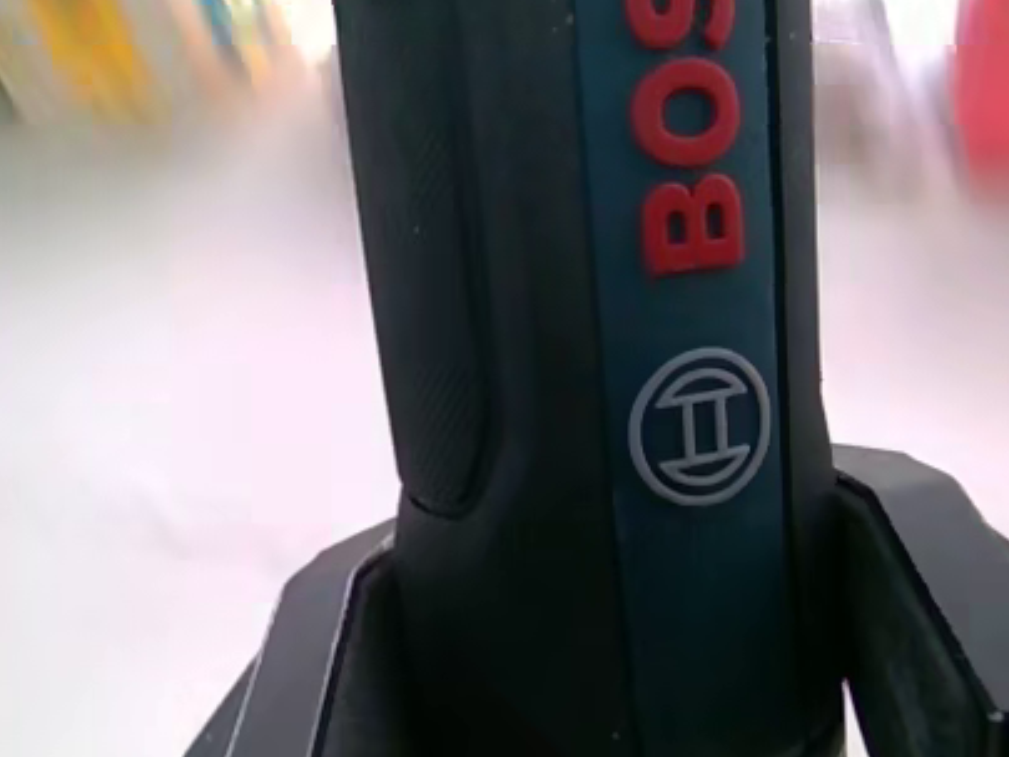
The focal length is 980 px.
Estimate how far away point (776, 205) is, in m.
0.067
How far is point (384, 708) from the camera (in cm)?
7.7
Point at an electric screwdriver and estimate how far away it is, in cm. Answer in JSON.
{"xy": [576, 65], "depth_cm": 6.1}
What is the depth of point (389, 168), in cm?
6.9
